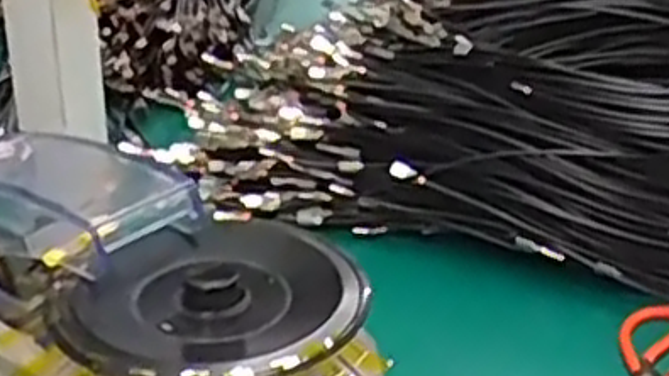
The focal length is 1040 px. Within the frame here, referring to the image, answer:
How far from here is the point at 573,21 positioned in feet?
3.01

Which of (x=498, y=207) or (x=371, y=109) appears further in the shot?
(x=371, y=109)

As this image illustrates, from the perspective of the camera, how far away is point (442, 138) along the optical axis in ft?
2.43

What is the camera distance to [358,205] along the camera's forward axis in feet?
2.44

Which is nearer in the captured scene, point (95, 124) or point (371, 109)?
point (95, 124)

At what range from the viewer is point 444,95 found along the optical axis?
2.466ft

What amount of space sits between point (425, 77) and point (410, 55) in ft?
0.20

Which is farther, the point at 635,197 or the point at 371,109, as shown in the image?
the point at 371,109

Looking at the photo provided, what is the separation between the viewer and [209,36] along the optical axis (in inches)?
40.35

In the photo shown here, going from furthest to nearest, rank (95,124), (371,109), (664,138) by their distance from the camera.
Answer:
(371,109)
(664,138)
(95,124)

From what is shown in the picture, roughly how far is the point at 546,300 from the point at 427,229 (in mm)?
105

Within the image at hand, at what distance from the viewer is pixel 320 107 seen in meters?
0.80

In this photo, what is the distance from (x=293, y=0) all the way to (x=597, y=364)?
81.8 centimetres

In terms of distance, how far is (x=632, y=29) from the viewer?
2.920 feet

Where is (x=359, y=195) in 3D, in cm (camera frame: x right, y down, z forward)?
(1.8, 0.5, 74.0)

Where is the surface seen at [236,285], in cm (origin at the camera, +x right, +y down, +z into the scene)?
(-3.8, 3.9, 42.2)

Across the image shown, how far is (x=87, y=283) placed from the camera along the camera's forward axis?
1.369ft

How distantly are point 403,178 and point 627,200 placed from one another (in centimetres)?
15.3

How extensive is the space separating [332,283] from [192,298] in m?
0.05

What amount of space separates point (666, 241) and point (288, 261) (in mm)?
331

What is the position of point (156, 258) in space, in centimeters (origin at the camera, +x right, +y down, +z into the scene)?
(-7.1, 2.9, 44.0)

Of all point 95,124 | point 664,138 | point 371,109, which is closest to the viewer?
point 95,124

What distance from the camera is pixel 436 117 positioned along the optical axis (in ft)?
2.45
